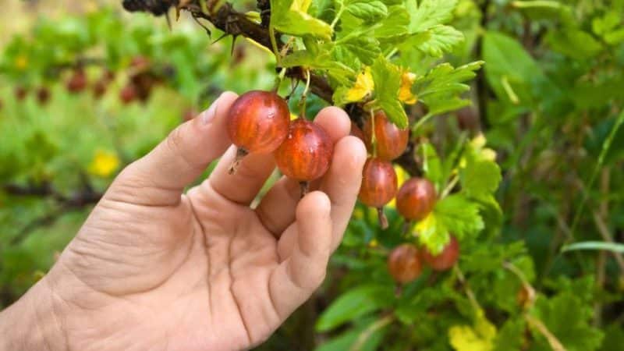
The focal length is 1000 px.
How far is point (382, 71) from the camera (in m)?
0.312
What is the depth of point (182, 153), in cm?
34.2
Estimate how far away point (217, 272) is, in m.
0.412
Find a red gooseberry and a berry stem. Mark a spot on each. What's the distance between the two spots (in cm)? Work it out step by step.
Red gooseberry: at (257, 123), depth ~ 30.2 cm
Berry stem: at (305, 94), depth ~ 30.9 cm
Offset across the image ~ 1.7 cm
Depth offset = 30.9 - 30.2 = 0.7 cm
Straight-line distance = sqrt(offset across the image**2 + depth offset**2) = sqrt(1.7**2 + 0.7**2) = 1.8 cm
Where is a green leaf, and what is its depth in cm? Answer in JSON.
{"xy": [355, 305], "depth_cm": 45.8}
